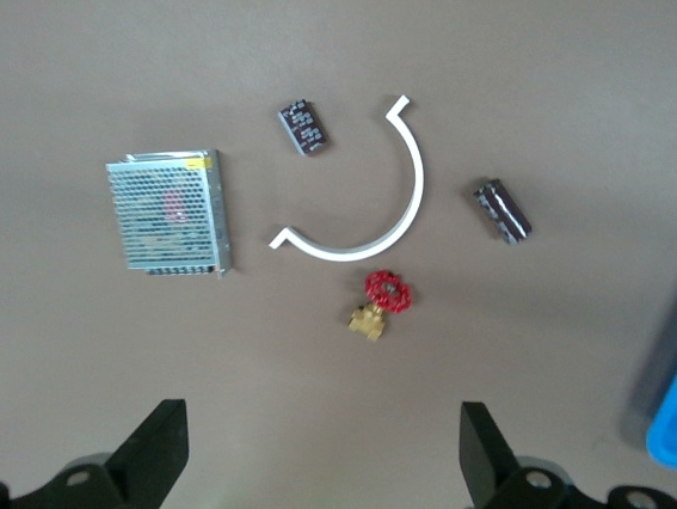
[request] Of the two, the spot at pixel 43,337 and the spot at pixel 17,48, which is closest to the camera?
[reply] The spot at pixel 17,48
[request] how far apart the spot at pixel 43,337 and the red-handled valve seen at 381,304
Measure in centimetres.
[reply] 41.9 cm
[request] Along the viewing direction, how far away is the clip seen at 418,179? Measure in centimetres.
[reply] 44.3 cm
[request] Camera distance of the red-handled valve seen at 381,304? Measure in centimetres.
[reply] 45.9 cm
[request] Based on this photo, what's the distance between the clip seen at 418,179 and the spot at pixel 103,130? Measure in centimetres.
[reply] 32.9 cm
